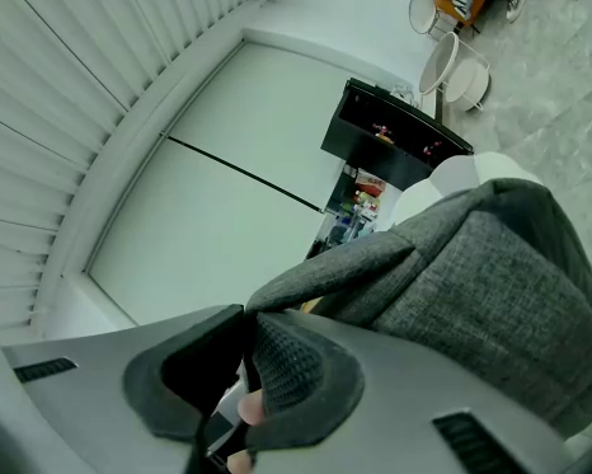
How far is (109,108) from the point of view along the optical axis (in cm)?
96.7

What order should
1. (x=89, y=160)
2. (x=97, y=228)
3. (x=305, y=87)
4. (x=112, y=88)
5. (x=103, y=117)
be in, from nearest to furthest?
(x=112, y=88) → (x=103, y=117) → (x=89, y=160) → (x=97, y=228) → (x=305, y=87)

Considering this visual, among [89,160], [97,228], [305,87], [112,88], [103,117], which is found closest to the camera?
[112,88]

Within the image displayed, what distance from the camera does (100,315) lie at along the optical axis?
111.5 centimetres

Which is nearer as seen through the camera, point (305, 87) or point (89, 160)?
point (89, 160)

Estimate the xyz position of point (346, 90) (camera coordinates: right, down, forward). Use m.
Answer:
(0.401, -0.994, 1.129)

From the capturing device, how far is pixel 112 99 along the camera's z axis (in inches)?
36.72

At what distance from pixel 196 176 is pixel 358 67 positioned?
221.6 cm

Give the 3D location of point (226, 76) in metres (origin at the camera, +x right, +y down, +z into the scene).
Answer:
(-0.718, -1.852, 1.648)

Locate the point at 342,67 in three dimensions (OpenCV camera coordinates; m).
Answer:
(0.672, -1.976, 1.818)

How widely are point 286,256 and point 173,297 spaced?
1.04 meters

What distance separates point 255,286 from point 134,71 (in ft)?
7.61

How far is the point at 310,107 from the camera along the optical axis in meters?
1.71

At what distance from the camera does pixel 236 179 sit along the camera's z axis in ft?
5.11

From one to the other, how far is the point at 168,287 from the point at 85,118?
1.70 m

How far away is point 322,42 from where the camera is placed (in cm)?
159.7

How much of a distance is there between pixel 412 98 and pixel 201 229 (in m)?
2.45

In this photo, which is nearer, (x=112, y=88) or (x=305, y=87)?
(x=112, y=88)

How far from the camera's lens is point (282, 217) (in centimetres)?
157.9

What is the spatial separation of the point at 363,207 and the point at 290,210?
60.4cm

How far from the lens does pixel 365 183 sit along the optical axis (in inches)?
64.39

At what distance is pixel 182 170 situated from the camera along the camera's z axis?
1.50m

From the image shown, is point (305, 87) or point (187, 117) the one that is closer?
point (187, 117)
